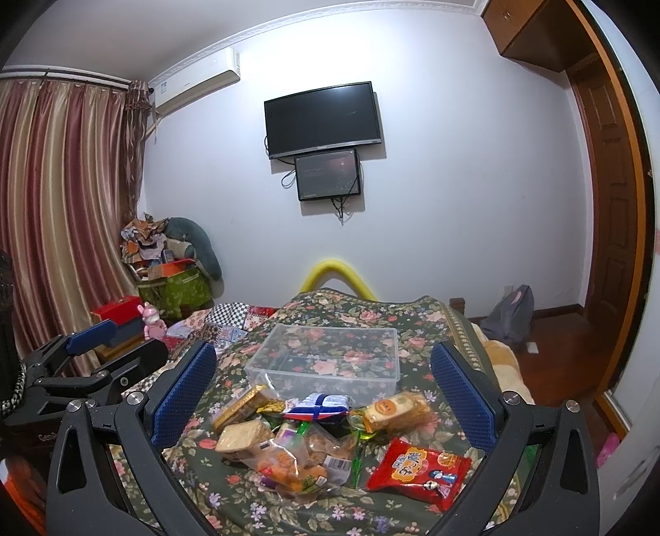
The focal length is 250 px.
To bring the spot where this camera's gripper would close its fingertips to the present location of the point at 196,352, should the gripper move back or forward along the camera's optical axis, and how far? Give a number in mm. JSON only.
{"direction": "back", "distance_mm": 37}

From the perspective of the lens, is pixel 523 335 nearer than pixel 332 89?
Yes

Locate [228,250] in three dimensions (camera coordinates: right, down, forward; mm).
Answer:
(-716, -179, 1845)

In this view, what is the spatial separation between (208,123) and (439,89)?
5.617 ft

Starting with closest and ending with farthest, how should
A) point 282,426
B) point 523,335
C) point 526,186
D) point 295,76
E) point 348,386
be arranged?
point 282,426, point 348,386, point 523,335, point 526,186, point 295,76

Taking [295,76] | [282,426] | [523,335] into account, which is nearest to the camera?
[282,426]

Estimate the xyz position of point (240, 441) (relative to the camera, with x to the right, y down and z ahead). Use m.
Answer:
(-0.110, 0.225, 0.276)

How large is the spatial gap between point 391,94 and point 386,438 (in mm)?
1750

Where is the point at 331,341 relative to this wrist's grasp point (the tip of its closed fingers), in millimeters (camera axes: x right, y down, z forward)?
(18, 107, 403)

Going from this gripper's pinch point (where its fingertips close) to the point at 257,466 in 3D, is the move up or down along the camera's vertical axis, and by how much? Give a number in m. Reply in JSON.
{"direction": "down", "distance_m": 0.184}

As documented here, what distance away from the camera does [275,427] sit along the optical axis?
342mm

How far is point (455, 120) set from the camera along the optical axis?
4.127 feet

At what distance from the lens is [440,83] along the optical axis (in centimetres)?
120.0

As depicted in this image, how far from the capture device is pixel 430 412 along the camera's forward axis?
1.055 feet

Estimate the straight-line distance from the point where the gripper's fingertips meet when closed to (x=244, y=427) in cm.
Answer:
27.5

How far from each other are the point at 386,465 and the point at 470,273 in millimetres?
1584

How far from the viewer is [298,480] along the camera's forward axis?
0.208 meters

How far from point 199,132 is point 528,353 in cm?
284.3

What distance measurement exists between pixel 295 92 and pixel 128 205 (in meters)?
1.660

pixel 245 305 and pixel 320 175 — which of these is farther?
pixel 320 175

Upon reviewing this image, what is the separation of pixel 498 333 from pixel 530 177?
1.085m

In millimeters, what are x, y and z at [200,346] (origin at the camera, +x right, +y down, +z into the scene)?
(-51, 31, 96)

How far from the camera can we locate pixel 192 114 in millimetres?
1611

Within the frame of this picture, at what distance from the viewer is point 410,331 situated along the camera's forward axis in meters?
0.663

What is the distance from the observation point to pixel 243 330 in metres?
1.126

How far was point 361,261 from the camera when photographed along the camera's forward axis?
5.453ft

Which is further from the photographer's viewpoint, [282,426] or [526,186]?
[526,186]
